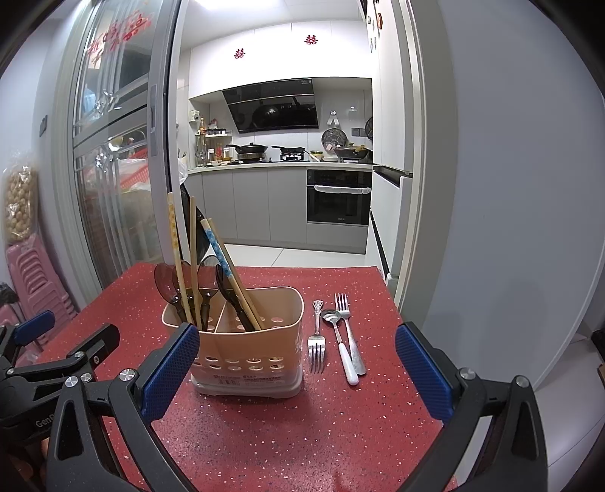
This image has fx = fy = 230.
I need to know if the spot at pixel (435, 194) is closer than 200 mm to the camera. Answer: No.
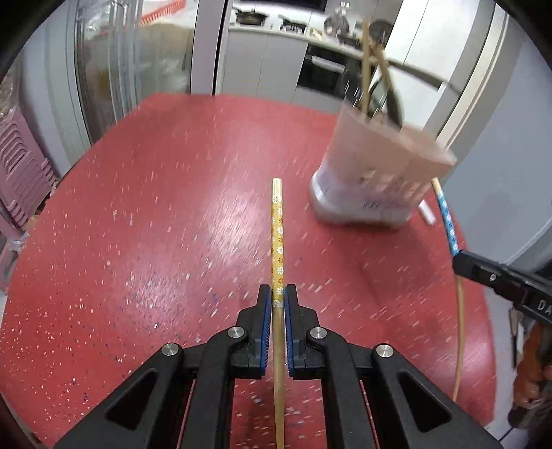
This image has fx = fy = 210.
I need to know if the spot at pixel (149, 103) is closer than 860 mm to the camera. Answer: Yes.
